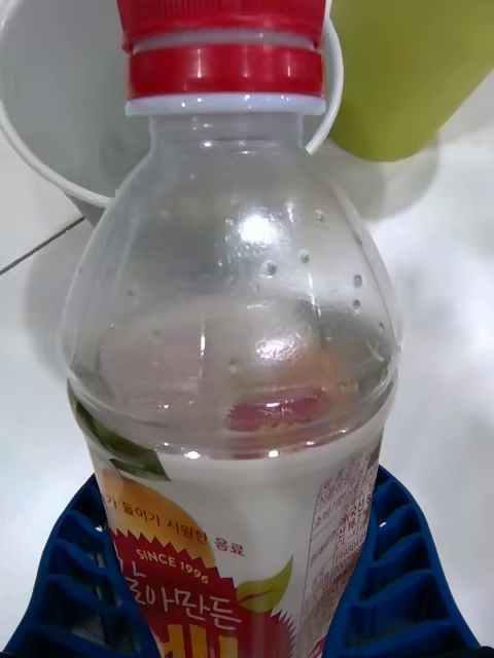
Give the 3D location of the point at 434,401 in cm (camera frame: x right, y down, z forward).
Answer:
(20.0, 7.4, 42.5)

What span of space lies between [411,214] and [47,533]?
514mm

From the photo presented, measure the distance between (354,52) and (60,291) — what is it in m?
0.38

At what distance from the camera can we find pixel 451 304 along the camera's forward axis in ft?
1.49

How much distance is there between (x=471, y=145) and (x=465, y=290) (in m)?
0.20

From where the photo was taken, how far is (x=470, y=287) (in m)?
0.46

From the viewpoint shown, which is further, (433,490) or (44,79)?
(433,490)

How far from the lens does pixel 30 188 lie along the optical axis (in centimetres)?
45.6

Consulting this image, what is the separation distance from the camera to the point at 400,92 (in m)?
0.38

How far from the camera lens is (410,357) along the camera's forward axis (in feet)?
1.43

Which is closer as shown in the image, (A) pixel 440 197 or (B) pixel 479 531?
(B) pixel 479 531

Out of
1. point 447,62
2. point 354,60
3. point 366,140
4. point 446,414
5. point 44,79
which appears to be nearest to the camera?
point 44,79

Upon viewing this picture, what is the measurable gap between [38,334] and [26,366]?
0.113ft

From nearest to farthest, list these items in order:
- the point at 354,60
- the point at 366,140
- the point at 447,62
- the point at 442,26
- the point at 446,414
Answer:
1. the point at 442,26
2. the point at 447,62
3. the point at 354,60
4. the point at 446,414
5. the point at 366,140

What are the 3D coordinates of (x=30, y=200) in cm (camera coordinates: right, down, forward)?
(-24.3, -14.7, 45.3)

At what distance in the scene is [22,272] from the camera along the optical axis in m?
0.43

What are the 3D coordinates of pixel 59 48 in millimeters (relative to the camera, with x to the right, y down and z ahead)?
(-124, -188, 267)

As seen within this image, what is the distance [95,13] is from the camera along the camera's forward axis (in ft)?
0.89

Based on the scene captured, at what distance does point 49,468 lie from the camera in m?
0.39

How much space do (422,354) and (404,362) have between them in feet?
0.07

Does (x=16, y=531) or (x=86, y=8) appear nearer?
(x=86, y=8)

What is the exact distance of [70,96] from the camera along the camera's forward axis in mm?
289

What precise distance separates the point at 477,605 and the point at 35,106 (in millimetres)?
552
